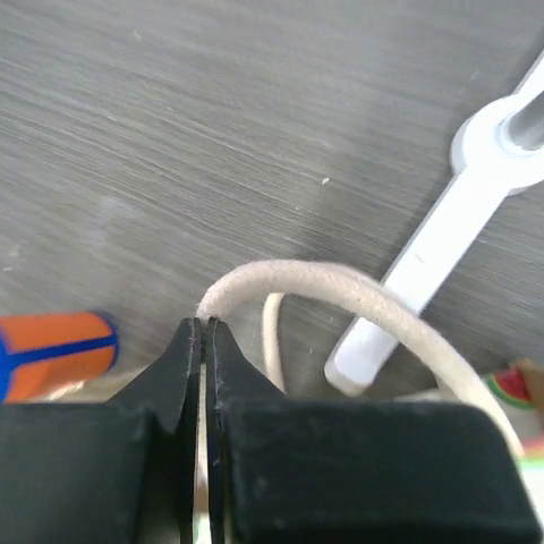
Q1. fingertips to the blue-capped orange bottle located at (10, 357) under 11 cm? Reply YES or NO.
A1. NO

